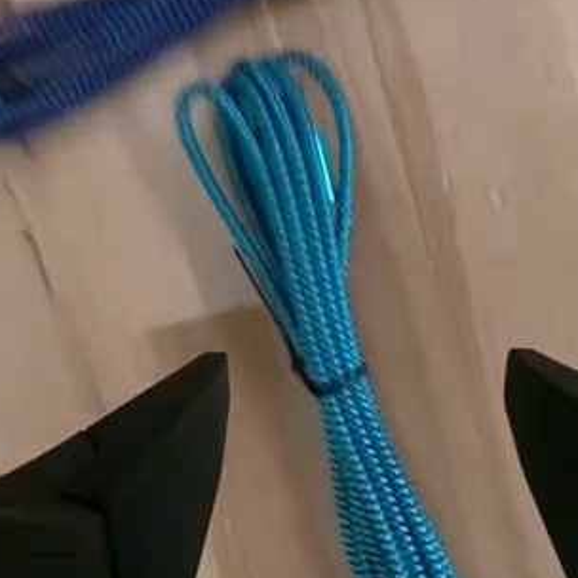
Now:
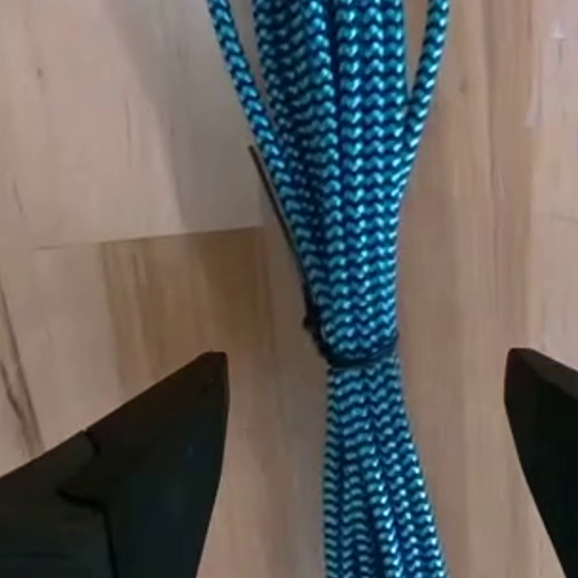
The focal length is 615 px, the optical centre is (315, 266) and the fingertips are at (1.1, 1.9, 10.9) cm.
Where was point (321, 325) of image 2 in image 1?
[304, 367]
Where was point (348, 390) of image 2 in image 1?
[331, 413]
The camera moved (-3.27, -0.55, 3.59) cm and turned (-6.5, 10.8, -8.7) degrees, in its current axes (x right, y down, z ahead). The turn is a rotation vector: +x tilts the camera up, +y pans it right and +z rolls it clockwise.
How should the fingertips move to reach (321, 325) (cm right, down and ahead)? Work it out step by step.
Same point in image 1: (304, 367)
Lens distortion: small
Without the rotation = (304, 367) rotated by (6.5, -10.8, 8.7) degrees = (177, 286)
Disparity in x = 177 - 321 = -144 px
Pixels from centre = 177 - 315 = -138 px
Depth = (focal length * move right - pixels from centre * move ahead) / disparity = (615 * (-3.27) - (-138) * 3.59) / (-144) = (-2011.05 - (-495.42)) / (-144) = -1515.63 / (-144) = 10.5 cm
Right of the camera = (x - centre x) * depth / focal length = (321 - 315) * 10.5 / 615 = 0.1 cm
Down from the camera = (y - centre y) * depth / focal length = (325 - 266) * 10.5 / 615 = 1.0 cm
From the fingertips = (right, down, depth) - fingertips = (0.1, 1.0, 10.5) - (1.1, 1.9, 10.9) = (-1.0, -0.9, -0.4) cm
Between the fingers? yes
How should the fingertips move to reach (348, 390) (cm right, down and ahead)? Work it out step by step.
Same point in image 1: (331, 413)
Lens distortion: small
Without the rotation = (331, 413) rotated by (6.5, -10.8, 8.7) degrees = (198, 335)
Disparity in x = 198 - 348 = -150 px
Pixels from centre = 198 - 315 = -117 px
Depth = (focal length * move right - pixels from centre * move ahead) / disparity = (615 * (-3.27) - (-117) * 3.59) / (-150) = (-2011.05 - (-420.03)) / (-150) = -1591.02 / (-150) = 10.6 cm
Right of the camera = (x - centre x) * depth / focal length = (348 - 315) * 10.6 / 615 = 0.6 cm
Down from the camera = (y - centre y) * depth / focal length = (390 - 266) * 10.6 / 615 = 2.1 cm
From the fingertips = (right, down, depth) - fingertips = (0.6, 2.1, 10.6) - (1.1, 1.9, 10.9) = (-0.5, 0.2, -0.3) cm
Between the fingers? yes
